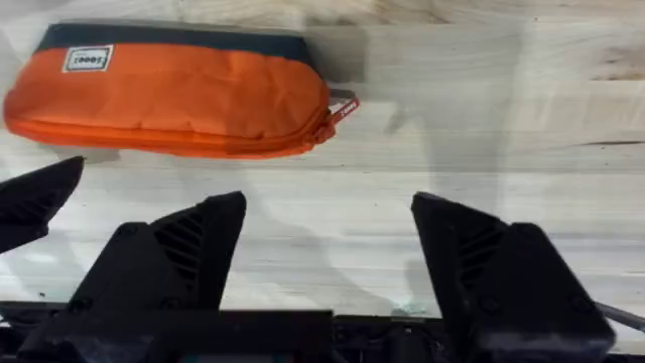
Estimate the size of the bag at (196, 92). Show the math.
True span ~ 25.3 cm
Endpoints: (16, 82), (357, 102)
Span in the image = sqrt((357 - 16)**2 + (102 - 82)**2) = 342 px
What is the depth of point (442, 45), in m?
0.283
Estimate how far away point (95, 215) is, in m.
0.424
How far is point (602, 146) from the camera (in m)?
0.325
